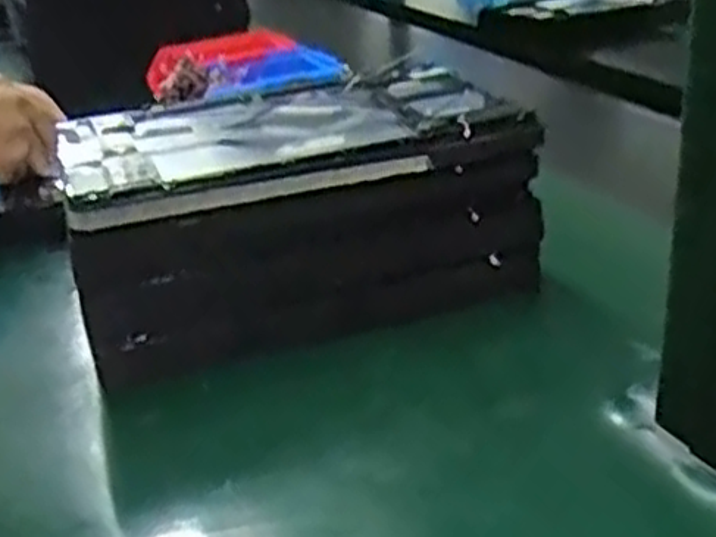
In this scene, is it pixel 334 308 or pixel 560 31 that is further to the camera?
pixel 560 31

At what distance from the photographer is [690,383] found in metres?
0.379

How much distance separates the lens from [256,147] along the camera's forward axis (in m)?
0.548

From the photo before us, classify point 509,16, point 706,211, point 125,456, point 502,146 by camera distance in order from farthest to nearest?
point 509,16
point 502,146
point 125,456
point 706,211

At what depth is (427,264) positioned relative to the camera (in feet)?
1.698

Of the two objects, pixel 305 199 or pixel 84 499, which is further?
pixel 305 199

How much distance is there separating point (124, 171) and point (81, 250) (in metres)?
0.050

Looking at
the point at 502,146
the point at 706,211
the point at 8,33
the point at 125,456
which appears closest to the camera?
the point at 706,211

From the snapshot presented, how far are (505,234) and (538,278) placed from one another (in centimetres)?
3.3

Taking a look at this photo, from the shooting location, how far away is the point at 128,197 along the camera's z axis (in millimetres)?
461

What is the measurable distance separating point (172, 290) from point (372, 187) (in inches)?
4.43

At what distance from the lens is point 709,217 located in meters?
0.363

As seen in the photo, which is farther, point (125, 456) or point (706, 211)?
point (125, 456)

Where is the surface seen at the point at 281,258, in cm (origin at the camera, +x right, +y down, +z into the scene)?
(-3.8, -0.5, 48.0)

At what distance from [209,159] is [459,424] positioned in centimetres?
20.2

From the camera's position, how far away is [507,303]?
53.9 cm

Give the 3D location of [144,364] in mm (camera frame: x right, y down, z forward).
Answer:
(-103, 46, 467)

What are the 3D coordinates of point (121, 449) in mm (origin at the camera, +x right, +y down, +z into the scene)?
(-112, 85, 455)

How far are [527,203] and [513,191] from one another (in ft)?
0.042

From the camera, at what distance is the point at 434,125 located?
1.667ft

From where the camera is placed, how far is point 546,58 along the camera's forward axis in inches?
54.27

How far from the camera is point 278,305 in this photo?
0.482 m

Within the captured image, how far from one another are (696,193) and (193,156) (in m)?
0.263
